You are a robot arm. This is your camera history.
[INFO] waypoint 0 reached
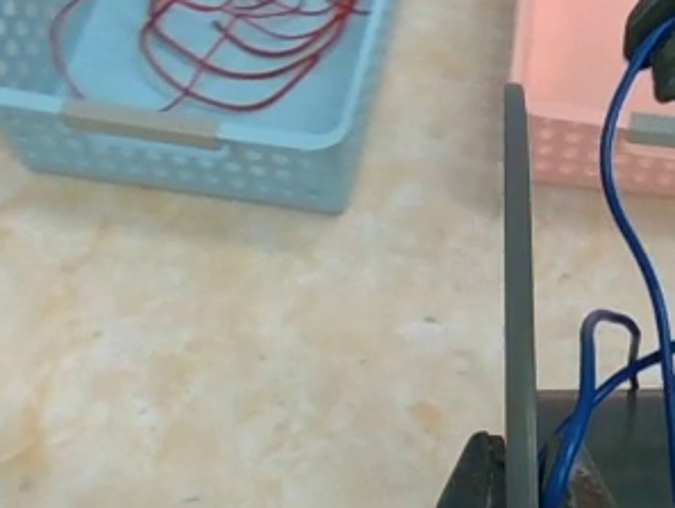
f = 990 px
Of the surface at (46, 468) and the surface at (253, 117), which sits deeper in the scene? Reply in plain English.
Between the surface at (46, 468) and the surface at (253, 117), the one lying at greater depth is the surface at (253, 117).
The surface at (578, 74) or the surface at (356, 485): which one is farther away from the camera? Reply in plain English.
Looking at the surface at (578, 74) and the surface at (356, 485), the one further back is the surface at (578, 74).
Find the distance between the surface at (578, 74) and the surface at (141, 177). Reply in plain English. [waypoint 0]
The real-world distance between the surface at (578, 74) and the surface at (141, 177) is approximately 277 millimeters.
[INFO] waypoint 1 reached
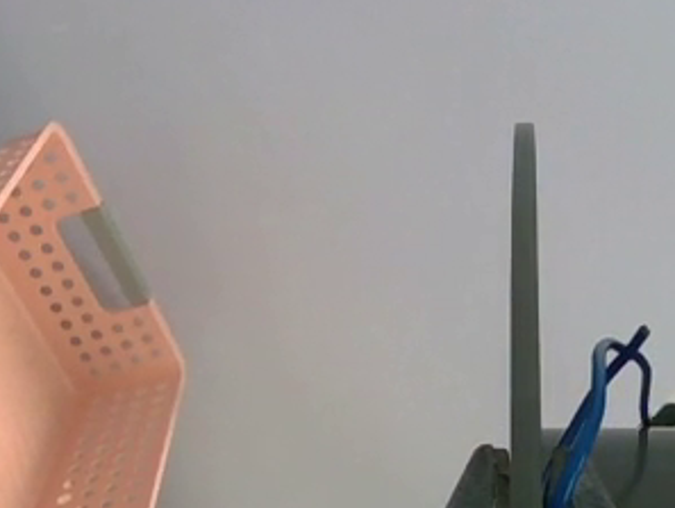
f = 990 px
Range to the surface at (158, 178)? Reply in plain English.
From the viewpoint of this photo, the surface at (158, 178) is 770 millimeters away.
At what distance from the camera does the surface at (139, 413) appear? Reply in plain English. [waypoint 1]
The camera sees the surface at (139, 413) at a depth of 736 millimeters.
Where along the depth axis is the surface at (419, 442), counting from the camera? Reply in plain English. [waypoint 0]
The z-distance from the camera to the surface at (419, 442) is 517 millimeters.
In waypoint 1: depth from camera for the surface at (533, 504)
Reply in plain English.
The z-distance from the camera to the surface at (533, 504) is 106 millimeters.
